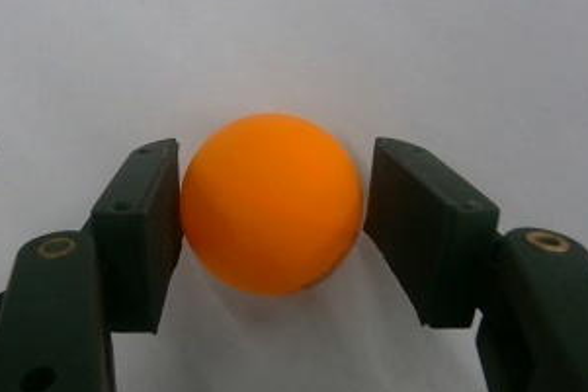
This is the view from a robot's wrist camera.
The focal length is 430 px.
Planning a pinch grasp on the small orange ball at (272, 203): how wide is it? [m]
I'd estimate 0.039 m.
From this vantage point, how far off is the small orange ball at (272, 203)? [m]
Approximately 0.087 m.
